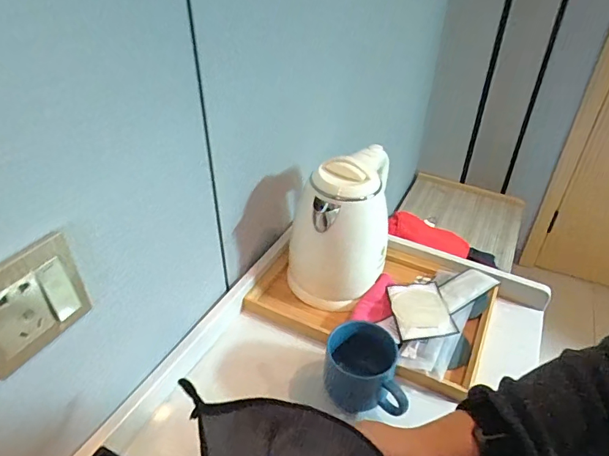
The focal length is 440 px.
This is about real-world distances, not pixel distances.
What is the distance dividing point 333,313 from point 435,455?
308mm

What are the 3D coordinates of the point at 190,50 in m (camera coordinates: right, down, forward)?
(-0.112, -0.175, 0.438)

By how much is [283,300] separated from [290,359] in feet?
0.321

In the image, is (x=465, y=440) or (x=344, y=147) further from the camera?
(x=344, y=147)

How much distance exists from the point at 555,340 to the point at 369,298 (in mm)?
1696

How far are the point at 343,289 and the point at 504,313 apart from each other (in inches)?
10.18

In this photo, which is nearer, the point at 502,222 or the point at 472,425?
the point at 472,425

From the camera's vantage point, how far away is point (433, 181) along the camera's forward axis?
155.3 cm

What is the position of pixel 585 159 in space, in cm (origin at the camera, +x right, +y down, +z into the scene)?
(101.1, -24.6, 156.3)

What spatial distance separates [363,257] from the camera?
2.029ft

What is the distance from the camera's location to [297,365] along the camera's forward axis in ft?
1.905

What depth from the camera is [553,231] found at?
1.742 meters

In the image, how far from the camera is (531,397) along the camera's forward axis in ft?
1.176

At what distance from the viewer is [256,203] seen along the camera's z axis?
2.104 feet

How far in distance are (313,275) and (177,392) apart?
231mm

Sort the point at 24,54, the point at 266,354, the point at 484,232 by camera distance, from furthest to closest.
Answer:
1. the point at 484,232
2. the point at 266,354
3. the point at 24,54

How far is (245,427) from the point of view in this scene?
34.6 centimetres

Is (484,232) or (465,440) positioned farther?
(484,232)

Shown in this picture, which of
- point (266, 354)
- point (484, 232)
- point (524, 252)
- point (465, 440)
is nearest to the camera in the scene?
point (465, 440)

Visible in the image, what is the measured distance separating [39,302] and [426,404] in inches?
17.44

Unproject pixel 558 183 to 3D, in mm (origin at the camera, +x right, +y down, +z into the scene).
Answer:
(937, -166, 1605)

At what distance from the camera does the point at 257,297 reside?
65.4 centimetres

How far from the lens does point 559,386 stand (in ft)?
1.164
